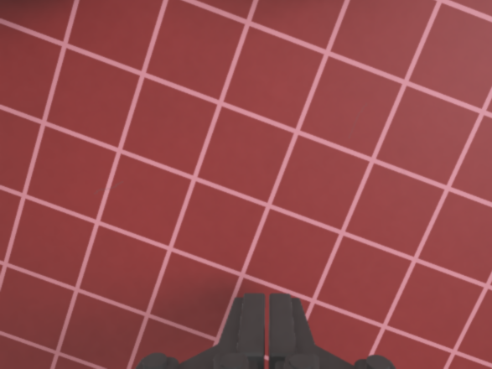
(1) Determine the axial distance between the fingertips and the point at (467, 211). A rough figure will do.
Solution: 15mm or so.
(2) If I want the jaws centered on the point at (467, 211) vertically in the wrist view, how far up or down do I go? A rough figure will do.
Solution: Offset is 29mm up.
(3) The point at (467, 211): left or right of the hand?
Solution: Should be right.
